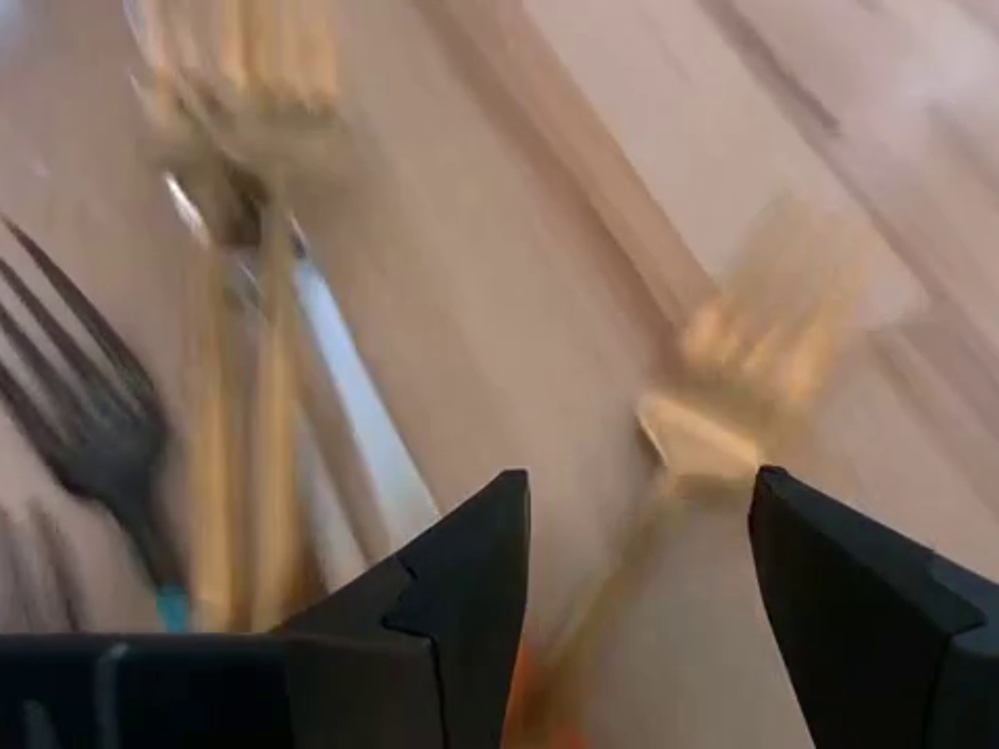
(1) The gold fork located at [762, 336]: still ahead of the fingertips after they advance 0.7 in in the direction they face? True or false?
Solution: true
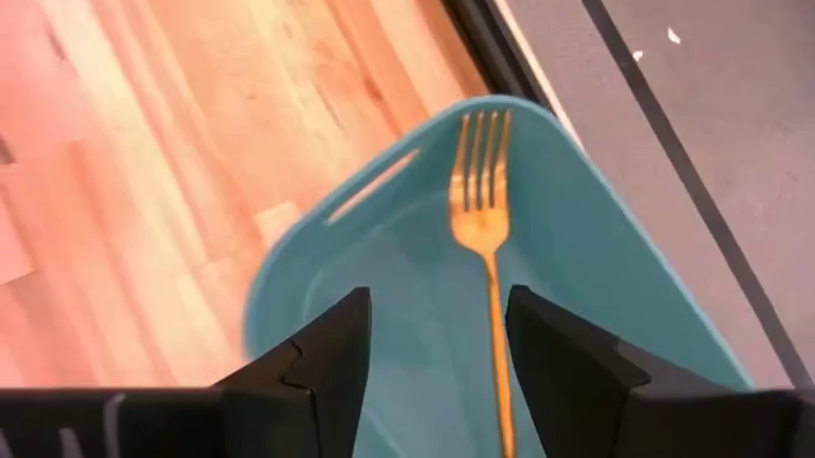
(2) The gold fork located at [479, 214]: still ahead of the fingertips after they advance 6 in in the direction they face? True or false?
Solution: false
